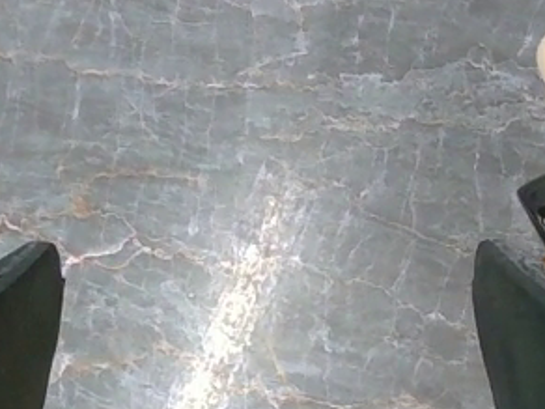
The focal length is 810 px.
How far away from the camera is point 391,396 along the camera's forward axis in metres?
0.36

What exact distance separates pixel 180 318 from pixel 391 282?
104mm

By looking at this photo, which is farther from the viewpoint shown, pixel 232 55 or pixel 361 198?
pixel 232 55

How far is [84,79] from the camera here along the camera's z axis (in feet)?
1.39

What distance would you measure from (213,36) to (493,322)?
0.29 metres

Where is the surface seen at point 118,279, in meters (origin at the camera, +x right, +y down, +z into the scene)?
(-0.077, 0.037, 0.406)

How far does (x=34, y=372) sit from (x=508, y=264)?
79mm

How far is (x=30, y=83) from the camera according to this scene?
434 millimetres

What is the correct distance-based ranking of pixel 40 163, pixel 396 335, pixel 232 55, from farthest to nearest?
pixel 40 163 > pixel 232 55 > pixel 396 335

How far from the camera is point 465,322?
1.162ft

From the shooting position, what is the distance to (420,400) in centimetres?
35.6

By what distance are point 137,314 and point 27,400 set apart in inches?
10.74

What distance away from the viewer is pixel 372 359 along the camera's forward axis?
0.36 metres

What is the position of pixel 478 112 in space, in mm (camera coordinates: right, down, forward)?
(93, -41, 361)

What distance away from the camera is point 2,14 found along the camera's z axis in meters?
0.44

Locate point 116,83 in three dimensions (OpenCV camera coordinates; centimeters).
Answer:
(-8.1, -6.4, 41.8)

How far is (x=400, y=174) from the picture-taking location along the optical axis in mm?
369

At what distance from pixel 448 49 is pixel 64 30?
8.06 inches

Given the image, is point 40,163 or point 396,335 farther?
point 40,163

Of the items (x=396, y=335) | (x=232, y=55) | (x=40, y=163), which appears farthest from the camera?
(x=40, y=163)

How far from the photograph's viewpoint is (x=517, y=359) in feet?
0.41

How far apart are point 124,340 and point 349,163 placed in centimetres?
14.1

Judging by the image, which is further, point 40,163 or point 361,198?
point 40,163
